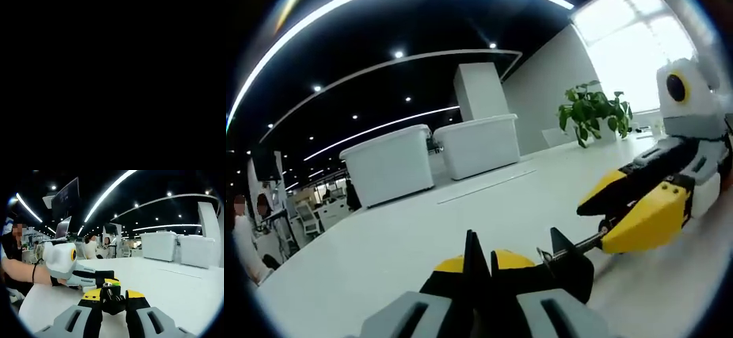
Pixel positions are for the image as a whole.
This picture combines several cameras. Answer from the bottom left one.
depth of the grey open laptop @ (63, 229) (m) ... 0.61
closest to lens, the fixture @ (112, 300) or the point at (140, 251) ... fixture @ (112, 300)
closer to viewer the point at (54, 262) vs the point at (130, 219) ... point at (54, 262)
